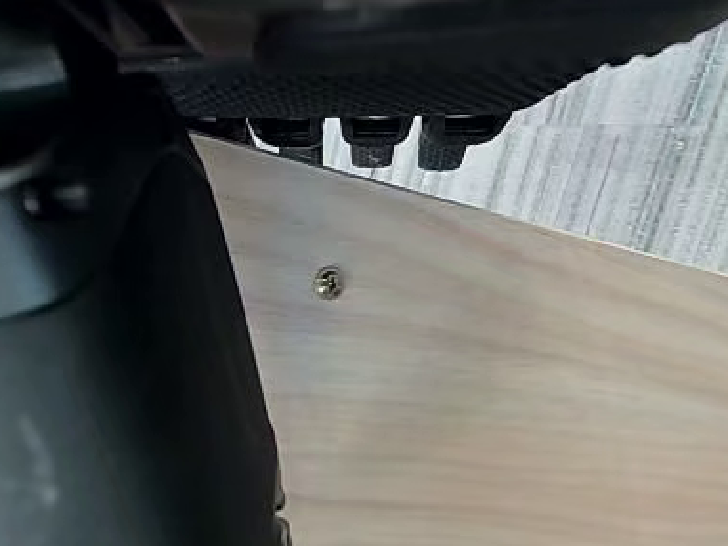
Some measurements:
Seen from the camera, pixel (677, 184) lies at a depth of 837 millimeters.
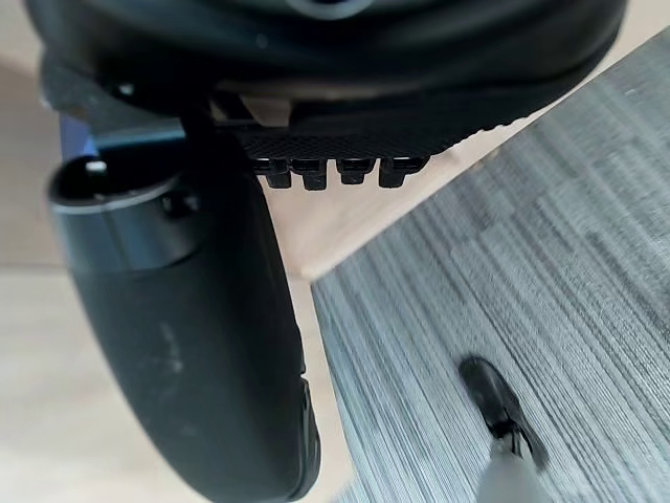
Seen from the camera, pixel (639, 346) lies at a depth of 452 millimeters.
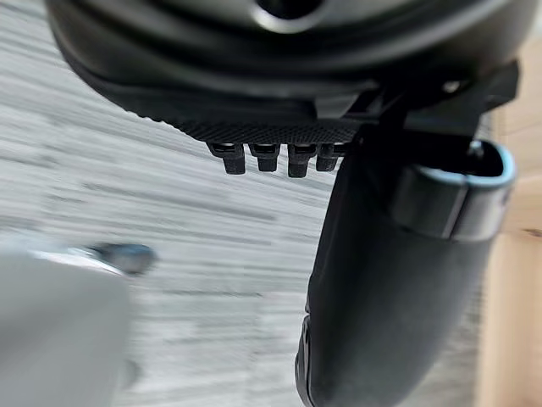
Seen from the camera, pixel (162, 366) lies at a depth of 557 millimeters.
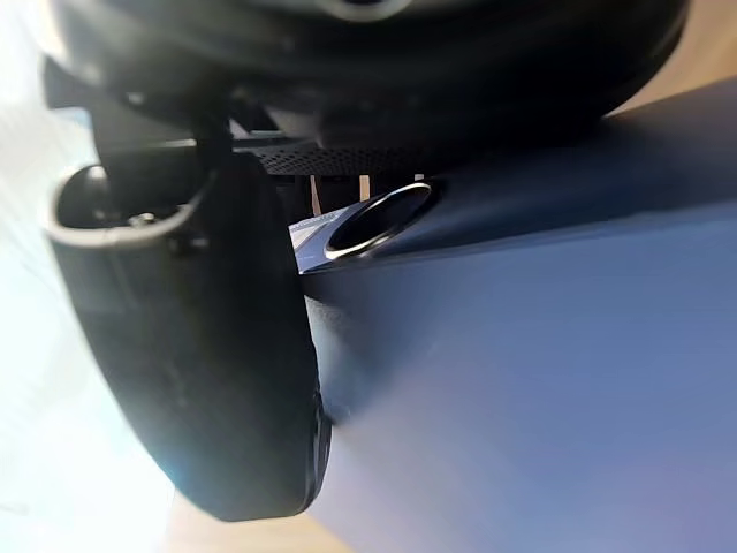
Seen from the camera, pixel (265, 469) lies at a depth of 67 millimeters.
